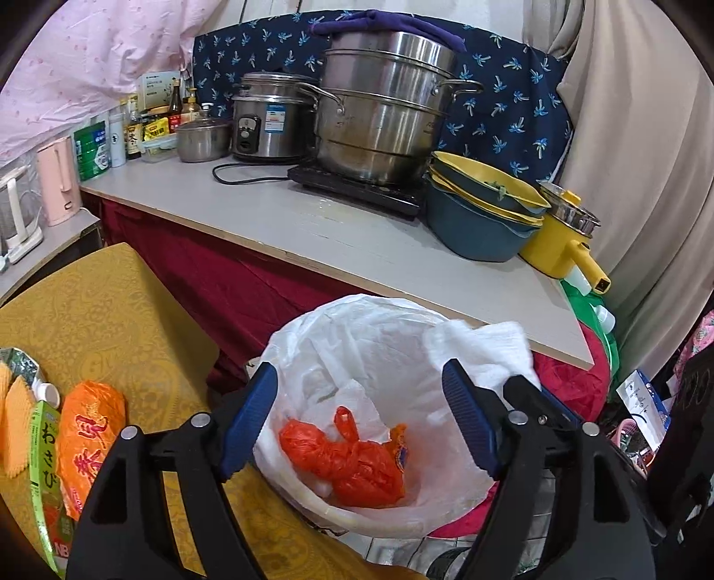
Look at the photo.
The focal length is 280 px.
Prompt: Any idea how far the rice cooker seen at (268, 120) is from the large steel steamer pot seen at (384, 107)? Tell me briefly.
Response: About 13.2 inches, straight-line.

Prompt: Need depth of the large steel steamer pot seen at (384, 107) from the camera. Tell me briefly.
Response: About 15.7 inches from the camera.

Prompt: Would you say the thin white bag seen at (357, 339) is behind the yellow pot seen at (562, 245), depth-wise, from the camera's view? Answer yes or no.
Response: no

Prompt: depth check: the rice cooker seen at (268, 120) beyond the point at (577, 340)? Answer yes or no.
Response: yes

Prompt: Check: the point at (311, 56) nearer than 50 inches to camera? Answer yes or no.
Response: yes

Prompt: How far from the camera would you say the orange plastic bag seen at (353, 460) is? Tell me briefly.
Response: Close to 10.3 inches.

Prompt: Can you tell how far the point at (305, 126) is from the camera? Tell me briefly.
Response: That's 25.1 inches.

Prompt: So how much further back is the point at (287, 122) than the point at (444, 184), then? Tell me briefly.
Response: 7.5 inches.

